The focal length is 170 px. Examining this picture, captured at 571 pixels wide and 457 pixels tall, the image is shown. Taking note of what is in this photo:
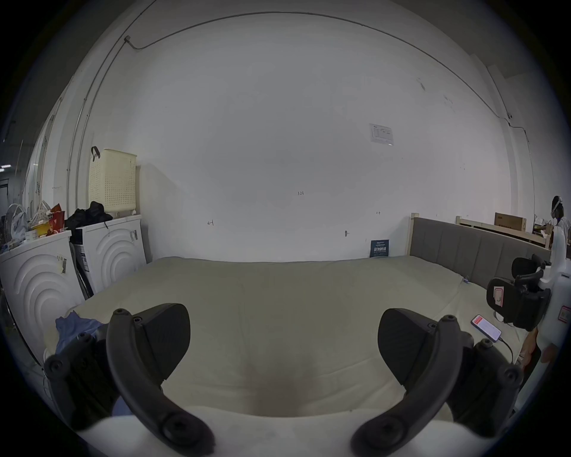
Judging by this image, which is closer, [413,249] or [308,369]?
[308,369]

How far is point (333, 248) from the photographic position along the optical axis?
1190 millimetres

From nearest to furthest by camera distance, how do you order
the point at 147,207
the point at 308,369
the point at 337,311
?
the point at 308,369 < the point at 337,311 < the point at 147,207

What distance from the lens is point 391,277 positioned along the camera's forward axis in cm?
78.6

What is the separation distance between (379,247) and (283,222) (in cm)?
78.7

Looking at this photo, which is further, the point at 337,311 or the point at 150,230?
the point at 150,230

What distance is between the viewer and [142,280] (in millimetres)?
687

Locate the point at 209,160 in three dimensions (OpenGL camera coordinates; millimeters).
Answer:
(-547, 493, -1059)

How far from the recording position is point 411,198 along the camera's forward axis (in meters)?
1.152

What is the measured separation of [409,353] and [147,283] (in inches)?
40.74

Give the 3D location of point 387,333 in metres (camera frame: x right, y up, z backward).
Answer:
(0.056, -0.058, -0.070)

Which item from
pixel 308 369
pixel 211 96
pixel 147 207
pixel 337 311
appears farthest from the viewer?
pixel 147 207

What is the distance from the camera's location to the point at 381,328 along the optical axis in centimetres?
7.9

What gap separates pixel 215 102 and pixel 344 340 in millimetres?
1595

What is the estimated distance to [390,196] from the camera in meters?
1.144

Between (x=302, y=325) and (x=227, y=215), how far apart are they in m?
0.883

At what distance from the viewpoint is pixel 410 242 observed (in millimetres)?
1130

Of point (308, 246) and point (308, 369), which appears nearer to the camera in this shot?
point (308, 369)

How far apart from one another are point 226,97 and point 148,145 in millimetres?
771

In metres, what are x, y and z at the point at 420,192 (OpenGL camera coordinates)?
(1.183, 0.320, -1.148)

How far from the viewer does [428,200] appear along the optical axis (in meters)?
1.161

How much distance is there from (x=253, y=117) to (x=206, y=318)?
1.232m

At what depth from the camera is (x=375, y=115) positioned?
1035 millimetres
